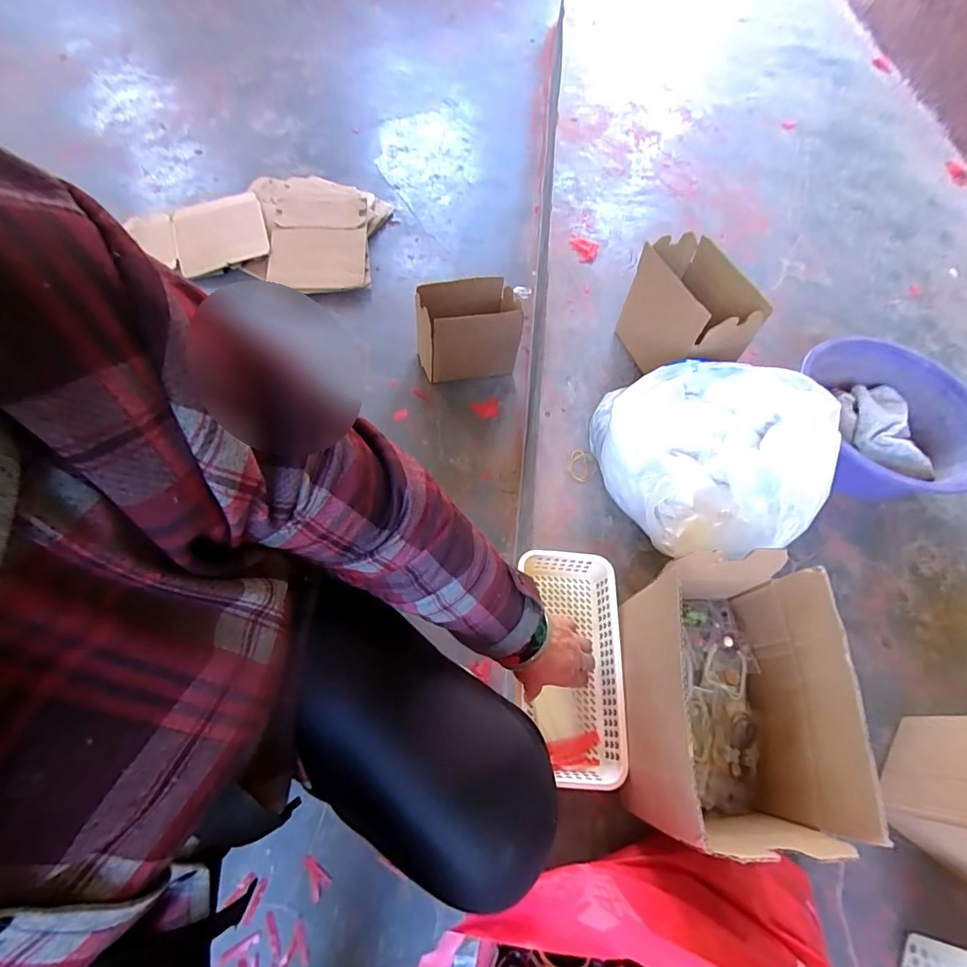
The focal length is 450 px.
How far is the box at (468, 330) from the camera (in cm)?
98.8
